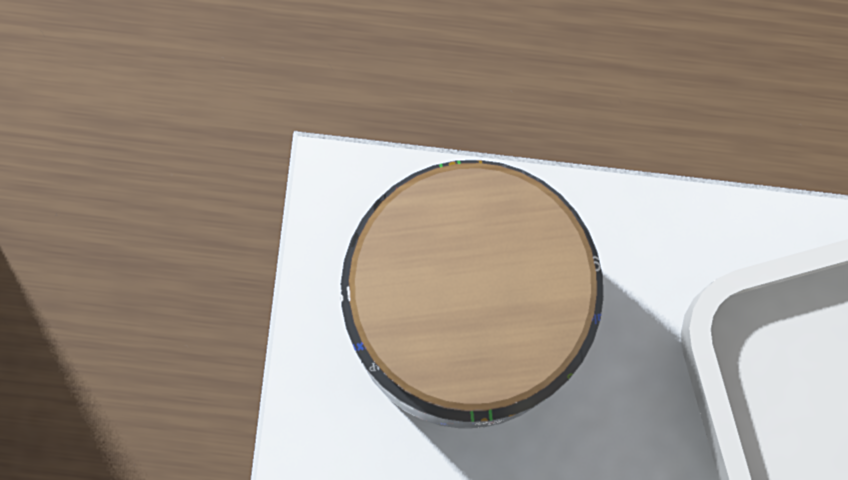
Measured from the camera, the jar seen at (x=471, y=292) is 848mm away.
Seen from the camera, the spot at pixel (x=536, y=162) lies at a depth of 985mm.
In this image, the depth of the spot at pixel (x=73, y=353) is roughly 1762mm.
The camera sees the spot at pixel (x=496, y=302) at a depth of 848mm.
By my estimate, the spot at pixel (x=828, y=143) is 1775mm from the camera.
